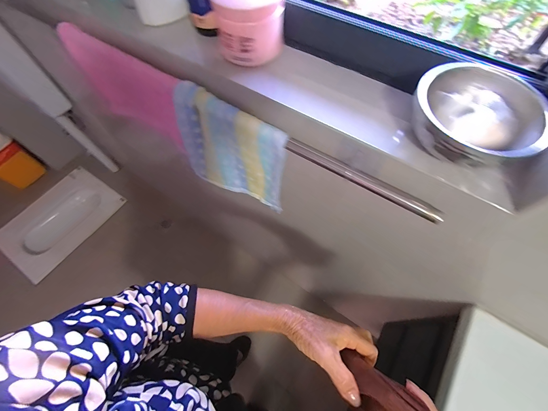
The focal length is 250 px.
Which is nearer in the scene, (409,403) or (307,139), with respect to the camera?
(409,403)

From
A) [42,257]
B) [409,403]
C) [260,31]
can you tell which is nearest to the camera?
[409,403]

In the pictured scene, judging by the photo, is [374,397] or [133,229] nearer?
[374,397]

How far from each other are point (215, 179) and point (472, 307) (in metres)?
0.56

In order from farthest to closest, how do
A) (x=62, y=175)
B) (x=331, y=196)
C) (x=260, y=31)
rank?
(x=62, y=175)
(x=331, y=196)
(x=260, y=31)

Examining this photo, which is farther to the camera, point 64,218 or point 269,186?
point 64,218

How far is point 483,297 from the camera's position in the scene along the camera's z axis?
46.3cm

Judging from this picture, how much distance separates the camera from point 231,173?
0.55m

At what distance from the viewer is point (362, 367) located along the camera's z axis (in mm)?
299

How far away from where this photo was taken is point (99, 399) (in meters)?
0.19

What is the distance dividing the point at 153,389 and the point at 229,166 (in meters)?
0.38

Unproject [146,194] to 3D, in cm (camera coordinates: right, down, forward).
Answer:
(-84.6, -7.3, 167.0)

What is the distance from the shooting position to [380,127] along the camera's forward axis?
38.8cm

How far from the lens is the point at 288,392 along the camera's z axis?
1.07m

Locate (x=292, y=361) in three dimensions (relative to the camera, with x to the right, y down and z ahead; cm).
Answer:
(8.4, 70.2, 113.8)

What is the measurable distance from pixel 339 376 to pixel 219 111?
1.311 feet

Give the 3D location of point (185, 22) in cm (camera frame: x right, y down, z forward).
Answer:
(-15.9, -33.0, 45.2)

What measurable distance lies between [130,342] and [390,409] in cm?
27.9

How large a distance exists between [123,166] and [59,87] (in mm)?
523

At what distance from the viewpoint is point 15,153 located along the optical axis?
1.34 meters

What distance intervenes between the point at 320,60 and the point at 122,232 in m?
1.46

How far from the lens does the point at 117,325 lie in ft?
0.81

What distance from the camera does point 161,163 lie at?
1.71m
